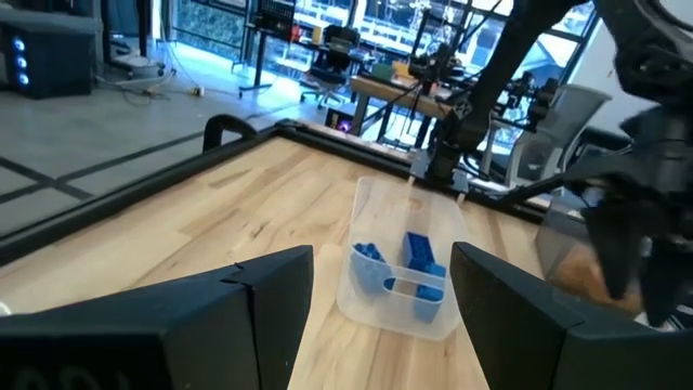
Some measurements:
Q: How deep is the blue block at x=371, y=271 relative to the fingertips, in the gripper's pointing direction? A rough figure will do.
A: 18 centimetres more.
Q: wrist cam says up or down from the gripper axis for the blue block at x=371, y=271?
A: The answer is down.
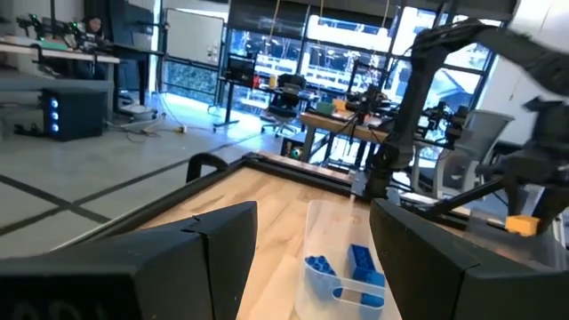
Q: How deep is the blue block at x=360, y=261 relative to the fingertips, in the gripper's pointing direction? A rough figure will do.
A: 27 centimetres more.
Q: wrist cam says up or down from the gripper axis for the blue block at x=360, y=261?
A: The answer is down.
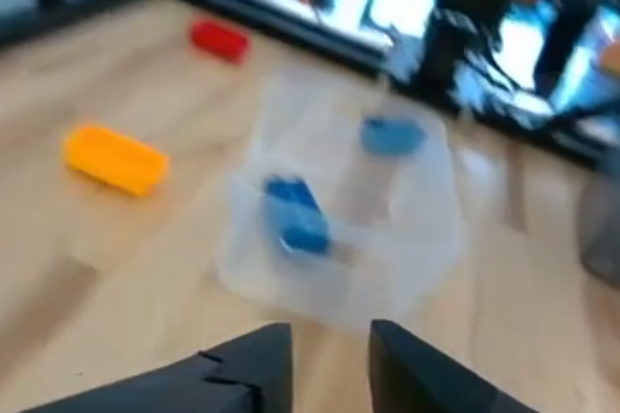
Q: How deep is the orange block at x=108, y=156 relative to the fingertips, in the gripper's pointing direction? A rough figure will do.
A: 29 centimetres more.
